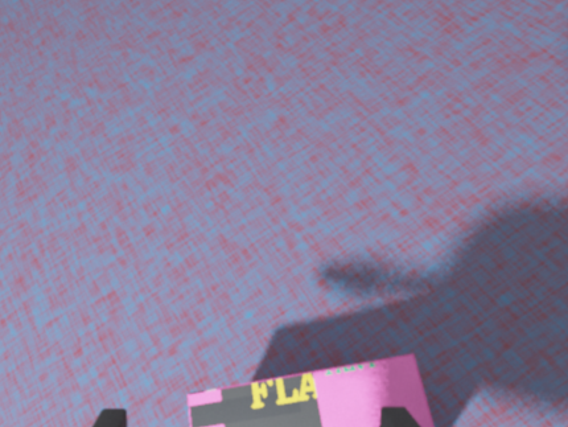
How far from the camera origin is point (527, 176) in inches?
12.73

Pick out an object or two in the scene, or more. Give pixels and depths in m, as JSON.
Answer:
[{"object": "box", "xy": [301, 426], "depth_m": 0.201}]

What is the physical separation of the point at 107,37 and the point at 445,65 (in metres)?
0.293

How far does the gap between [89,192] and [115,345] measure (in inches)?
5.06

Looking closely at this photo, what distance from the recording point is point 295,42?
0.409m

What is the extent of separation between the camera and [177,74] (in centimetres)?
41.9

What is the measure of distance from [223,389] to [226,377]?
9.0cm

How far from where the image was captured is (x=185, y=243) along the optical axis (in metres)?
0.346

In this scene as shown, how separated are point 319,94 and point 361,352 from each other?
192mm

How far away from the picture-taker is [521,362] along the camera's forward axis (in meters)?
0.276

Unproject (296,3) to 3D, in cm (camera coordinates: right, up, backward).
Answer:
(0.9, 17.2, -42.8)

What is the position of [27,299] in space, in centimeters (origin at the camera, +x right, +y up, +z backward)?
(-19.0, -6.3, -35.0)

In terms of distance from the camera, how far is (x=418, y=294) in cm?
30.2

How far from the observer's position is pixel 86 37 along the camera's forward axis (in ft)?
1.521

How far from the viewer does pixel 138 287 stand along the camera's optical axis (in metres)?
0.338
